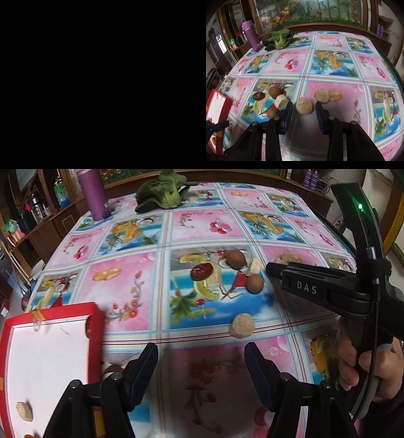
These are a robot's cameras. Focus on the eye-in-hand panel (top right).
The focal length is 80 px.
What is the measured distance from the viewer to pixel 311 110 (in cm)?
11.5

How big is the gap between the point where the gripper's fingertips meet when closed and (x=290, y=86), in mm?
54

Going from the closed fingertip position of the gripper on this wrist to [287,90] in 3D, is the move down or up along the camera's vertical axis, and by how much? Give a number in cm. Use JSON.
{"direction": "up", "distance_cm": 2.3}

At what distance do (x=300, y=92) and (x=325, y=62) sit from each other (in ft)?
0.361

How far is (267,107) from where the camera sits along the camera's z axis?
139 mm

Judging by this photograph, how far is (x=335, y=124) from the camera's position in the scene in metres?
0.064

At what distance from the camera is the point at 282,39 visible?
0.889ft

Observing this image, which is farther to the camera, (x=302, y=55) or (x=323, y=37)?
(x=323, y=37)

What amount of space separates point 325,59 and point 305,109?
6.13 inches

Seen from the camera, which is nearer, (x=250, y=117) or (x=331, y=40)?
(x=250, y=117)

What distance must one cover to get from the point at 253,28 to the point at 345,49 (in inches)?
19.23

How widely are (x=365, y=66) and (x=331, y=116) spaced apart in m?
0.198

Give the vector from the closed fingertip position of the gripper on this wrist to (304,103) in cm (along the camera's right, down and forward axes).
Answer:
(-0.1, -0.7, -1.2)

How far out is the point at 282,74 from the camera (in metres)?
0.192

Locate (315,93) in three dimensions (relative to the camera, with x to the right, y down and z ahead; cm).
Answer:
(2.2, 1.8, 14.4)

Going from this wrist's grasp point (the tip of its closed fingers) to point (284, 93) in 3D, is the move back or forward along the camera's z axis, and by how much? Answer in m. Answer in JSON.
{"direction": "forward", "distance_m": 0.025}

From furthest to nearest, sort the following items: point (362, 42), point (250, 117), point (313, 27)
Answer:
1. point (313, 27)
2. point (362, 42)
3. point (250, 117)

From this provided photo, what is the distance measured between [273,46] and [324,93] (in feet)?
1.014

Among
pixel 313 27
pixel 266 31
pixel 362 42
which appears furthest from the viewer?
pixel 266 31

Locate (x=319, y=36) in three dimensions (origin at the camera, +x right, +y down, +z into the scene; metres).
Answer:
(0.075, -0.230, 0.317)

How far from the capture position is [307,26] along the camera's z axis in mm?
857

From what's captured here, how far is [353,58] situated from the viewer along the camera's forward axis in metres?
0.198

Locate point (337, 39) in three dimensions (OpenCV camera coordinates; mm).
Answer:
(152, -207, 286)

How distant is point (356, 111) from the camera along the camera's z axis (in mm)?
107

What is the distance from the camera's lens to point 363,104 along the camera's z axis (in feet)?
0.363

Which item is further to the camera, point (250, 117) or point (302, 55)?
point (302, 55)
